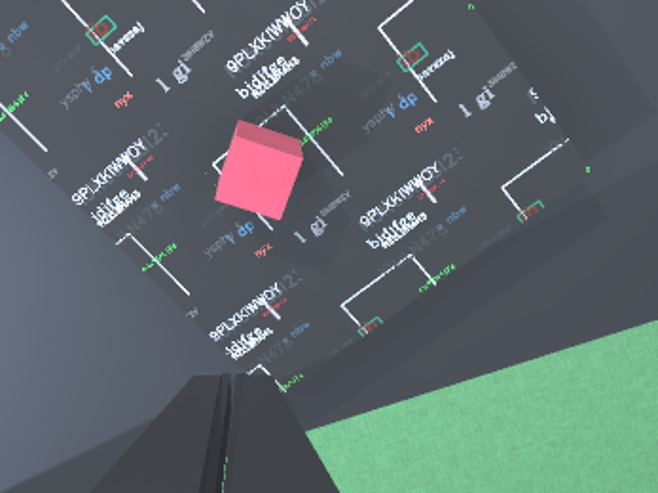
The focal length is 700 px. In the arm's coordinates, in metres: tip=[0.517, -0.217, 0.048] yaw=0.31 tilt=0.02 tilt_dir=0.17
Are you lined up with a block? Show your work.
Block: pixel (258, 169)
Where the gripper would land: (249, 179)
Offset right in the image ≈ 0.003 m
Offset up in the image ≈ 0.004 m
Image right, in the arm's axes = (cos(yaw), sin(yaw)) = (cos(0.31), sin(0.31)) = (0.952, 0.305)
Image up, in the arm's axes = (-sin(yaw), cos(yaw)) = (-0.305, 0.952)
Move = offset right × image right + offset up × image up = 0.003 × (0.952, 0.305) + 0.004 × (-0.305, 0.952) = (0.002, 0.005) m
Target = tip + move = (0.517, -0.217) + (0.002, 0.005) = (0.519, -0.212) m
Length of the move = √(0.002² + 0.005²) = 0.005 m
Lined up (within 0.02 m)? 0.005 < 0.02, so yes
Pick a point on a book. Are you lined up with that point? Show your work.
Book: pixel (203, 2)
Where the gripper would land: (249, 179)
Offset right in the image ≈ -0.016 m
Offset up in the image ≈ 0.060 m
Image right, in the arm's axes = (cos(yaw), sin(yaw)) = (cos(0.31), sin(0.31)) = (0.952, 0.305)
Image up, in the arm's axes = (-sin(yaw), cos(yaw)) = (-0.305, 0.952)
Move = offset right × image right + offset up × image up = -0.016 × (0.952, 0.305) + 0.060 × (-0.305, 0.952) = (-0.034, 0.052) m
Target = tip + move = (0.517, -0.217) + (-0.034, 0.052) = (0.483, -0.165) m
Length of the move = √((-0.034)² + 0.052²) = 0.062 m
Lined up (within 0.02 m)? 0.062 ≥ 0.02, so no
